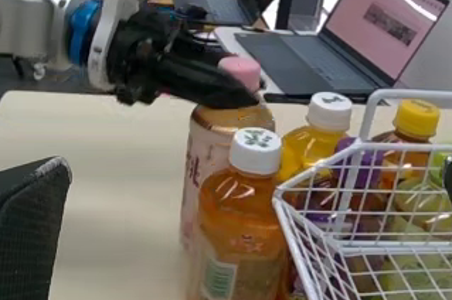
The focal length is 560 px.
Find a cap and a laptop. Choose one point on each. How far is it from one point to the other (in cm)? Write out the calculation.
Cap: at (254, 147), depth ~ 33.1 cm
Laptop: at (383, 17), depth ~ 124.6 cm
Offset in the image plane ~ 43.4 cm
Depth offset = 124.6 - 33.1 = 91.5 cm
Straight-line distance = sqrt(offset in the image plane**2 + depth offset**2) = sqrt(43.4**2 + 91.5**2) = 101.3 cm
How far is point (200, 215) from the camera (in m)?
0.355
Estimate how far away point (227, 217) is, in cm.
34.1
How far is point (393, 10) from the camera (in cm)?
122.6
